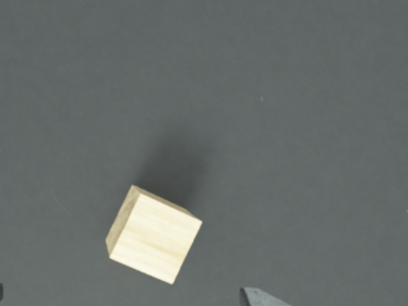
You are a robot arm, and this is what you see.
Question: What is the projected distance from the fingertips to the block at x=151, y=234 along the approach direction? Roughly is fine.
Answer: 12 centimeters in the pointing direction.

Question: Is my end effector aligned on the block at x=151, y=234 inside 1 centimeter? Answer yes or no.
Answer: No

